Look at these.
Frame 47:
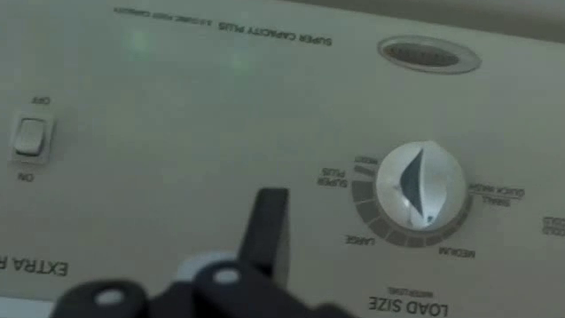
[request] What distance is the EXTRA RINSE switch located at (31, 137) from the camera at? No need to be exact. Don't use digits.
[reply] Twenty-eight centimetres
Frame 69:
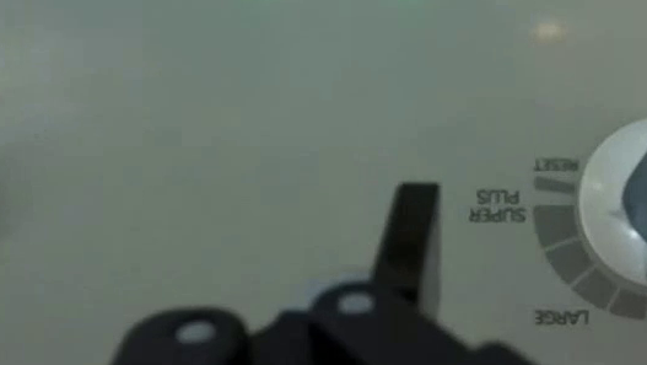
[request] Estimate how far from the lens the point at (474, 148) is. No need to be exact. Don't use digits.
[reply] Twenty-one centimetres
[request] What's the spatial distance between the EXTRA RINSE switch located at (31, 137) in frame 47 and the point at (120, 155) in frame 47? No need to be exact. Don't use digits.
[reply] Four centimetres
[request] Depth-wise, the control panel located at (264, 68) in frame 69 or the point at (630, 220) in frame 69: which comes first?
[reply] The point at (630, 220) in frame 69
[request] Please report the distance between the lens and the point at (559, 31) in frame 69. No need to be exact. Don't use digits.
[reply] Twenty-one centimetres
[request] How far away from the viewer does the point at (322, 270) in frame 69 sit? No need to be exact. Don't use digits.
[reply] Twenty-two centimetres
